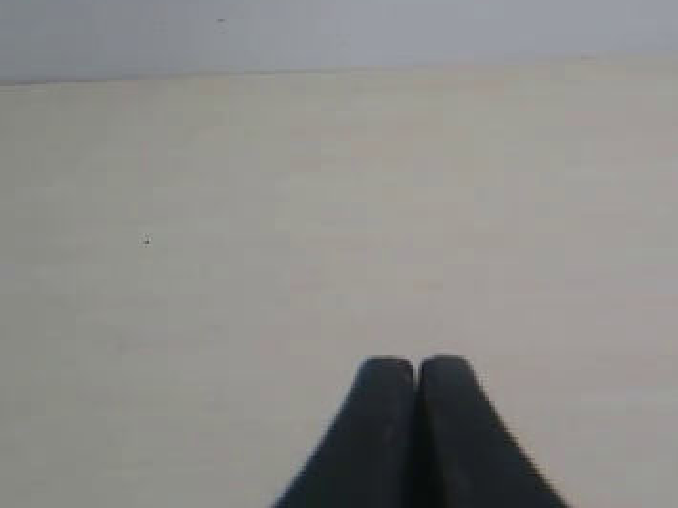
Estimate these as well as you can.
From the camera, how far is the table at (661,222)?
47.9 cm.
depth check: the spot at (631,176) beyond the spot at (631,270)? Return a boolean.
True
please estimate depth for the spot at (188,25)
65.4 cm.
Find the distance between the spot at (63,381) and the camera.
42.5 cm.
What depth would a depth sensor at the camera report for the spot at (79,449)?
39.2 cm.
how far away is the spot at (81,94) from the camera in this shot
66.8 cm.
depth from camera for the spot at (577,75)
63.0 cm.
Quick check: how far is the table at (661,222) from the spot at (188,25)?
35.4 cm.
